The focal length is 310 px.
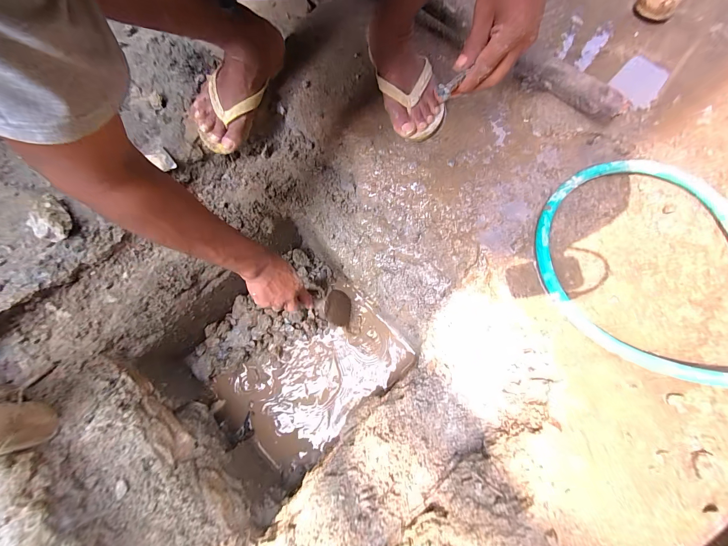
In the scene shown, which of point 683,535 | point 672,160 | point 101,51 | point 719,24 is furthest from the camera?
point 719,24

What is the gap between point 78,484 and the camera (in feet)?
1.52

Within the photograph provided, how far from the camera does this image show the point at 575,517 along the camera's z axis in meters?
0.38

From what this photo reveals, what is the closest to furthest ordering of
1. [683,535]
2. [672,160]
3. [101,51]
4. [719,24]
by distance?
[101,51]
[683,535]
[672,160]
[719,24]

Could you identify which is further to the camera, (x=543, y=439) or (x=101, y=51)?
(x=543, y=439)

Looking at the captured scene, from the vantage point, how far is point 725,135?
488 millimetres

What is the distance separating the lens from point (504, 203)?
1.612 feet

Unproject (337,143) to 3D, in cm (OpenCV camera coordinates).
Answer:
(-4.7, -23.3, 55.5)

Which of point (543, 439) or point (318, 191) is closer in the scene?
point (543, 439)

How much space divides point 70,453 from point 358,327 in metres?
0.55

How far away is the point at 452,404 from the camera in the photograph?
1.649ft

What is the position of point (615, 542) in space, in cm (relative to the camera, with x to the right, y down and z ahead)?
(30.0, 32.1, 36.9)

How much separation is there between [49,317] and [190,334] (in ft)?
0.74

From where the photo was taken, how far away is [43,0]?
0.621ft

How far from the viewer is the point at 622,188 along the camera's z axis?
1.579 ft

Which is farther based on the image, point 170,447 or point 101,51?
point 170,447

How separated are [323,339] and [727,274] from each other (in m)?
0.71

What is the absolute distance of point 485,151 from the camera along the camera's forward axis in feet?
1.72

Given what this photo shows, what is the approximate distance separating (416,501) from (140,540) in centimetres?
40.4

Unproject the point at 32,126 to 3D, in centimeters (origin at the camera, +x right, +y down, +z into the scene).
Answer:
(-24.1, -10.7, 22.5)

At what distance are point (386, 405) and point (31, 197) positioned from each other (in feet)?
2.35

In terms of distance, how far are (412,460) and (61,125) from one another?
0.56m

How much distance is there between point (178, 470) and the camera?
0.49 meters
